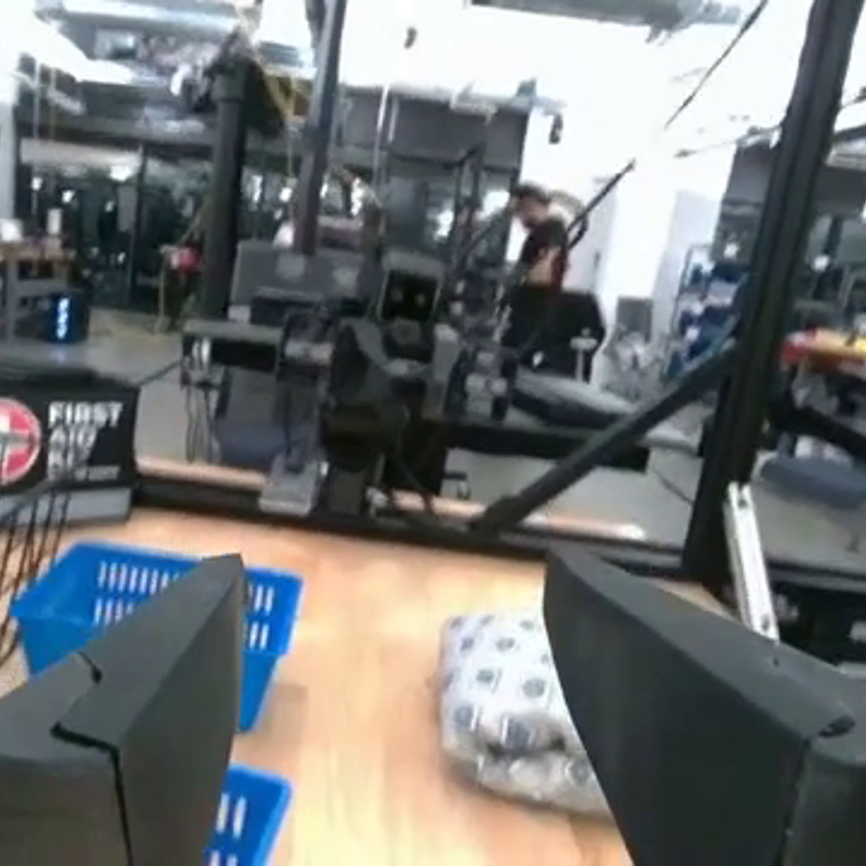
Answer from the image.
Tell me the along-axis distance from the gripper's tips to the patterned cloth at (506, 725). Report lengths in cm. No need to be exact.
About 22 cm.

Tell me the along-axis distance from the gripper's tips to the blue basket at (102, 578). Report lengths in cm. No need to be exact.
About 35 cm.

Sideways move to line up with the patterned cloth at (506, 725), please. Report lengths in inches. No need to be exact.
Should be 3 in right.

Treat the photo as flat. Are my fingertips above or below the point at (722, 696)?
The fingertips appear above the point at (722, 696) in the photo.

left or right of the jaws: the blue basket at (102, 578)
Pretty sure it's left.

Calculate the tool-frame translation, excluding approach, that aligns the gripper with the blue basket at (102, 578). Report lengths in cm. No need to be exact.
Shift 16 cm left and 20 cm down.

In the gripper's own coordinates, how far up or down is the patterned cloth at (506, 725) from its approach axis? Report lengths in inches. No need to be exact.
Move 8 in down.

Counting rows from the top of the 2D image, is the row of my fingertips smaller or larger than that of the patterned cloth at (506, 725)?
The row number is smaller for the fingertips.

